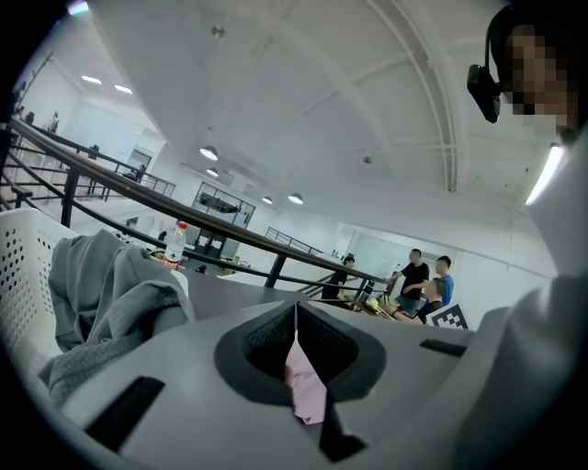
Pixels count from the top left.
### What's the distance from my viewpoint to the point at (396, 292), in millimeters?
3494 mm.

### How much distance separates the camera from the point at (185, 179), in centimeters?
507.6 cm.

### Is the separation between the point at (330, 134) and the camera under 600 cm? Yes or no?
Yes.

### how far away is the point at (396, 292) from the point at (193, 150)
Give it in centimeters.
912.7 cm.

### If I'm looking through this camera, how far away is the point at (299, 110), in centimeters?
245.6 cm.

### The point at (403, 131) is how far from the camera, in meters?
1.898 m.

